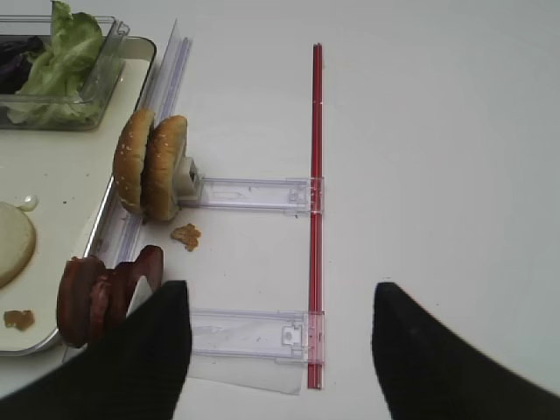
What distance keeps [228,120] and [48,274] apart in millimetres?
224

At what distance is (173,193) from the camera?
0.359 meters

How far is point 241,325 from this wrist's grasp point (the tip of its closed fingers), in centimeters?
22.5

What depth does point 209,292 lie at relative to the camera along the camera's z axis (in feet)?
1.141

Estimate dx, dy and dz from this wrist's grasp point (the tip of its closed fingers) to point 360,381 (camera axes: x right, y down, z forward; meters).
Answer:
(0.056, 0.100, 0.190)

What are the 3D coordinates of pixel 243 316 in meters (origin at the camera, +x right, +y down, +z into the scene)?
(-0.030, 0.094, 0.336)

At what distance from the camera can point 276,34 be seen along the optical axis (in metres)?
0.545

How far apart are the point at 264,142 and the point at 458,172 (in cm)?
19.4

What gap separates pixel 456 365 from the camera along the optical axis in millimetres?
77

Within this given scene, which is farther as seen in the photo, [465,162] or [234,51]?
[234,51]

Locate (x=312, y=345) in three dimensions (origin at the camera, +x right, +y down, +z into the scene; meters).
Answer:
(0.023, 0.112, 0.323)

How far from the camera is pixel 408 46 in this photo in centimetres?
52.8

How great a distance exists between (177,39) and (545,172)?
440mm

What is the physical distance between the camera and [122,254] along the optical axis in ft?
1.206

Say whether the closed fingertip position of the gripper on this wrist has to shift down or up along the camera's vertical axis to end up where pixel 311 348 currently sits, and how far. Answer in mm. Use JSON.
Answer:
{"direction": "down", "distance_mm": 81}

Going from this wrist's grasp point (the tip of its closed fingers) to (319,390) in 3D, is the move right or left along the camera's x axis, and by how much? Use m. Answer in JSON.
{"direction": "right", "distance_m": 0.027}

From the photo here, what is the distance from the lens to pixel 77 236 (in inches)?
14.85

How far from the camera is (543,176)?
0.413 metres

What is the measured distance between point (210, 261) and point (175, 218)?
0.056 m

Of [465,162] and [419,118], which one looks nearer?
[465,162]

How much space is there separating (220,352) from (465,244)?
0.224m

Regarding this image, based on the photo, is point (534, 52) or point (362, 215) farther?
point (534, 52)

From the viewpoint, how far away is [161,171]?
1.080 ft

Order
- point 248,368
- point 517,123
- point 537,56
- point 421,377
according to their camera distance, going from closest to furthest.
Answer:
1. point 421,377
2. point 248,368
3. point 517,123
4. point 537,56

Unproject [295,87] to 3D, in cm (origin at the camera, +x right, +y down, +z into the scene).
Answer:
(1.5, -12.5, 48.8)

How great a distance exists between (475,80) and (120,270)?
426mm

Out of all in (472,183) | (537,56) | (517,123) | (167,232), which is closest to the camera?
(167,232)
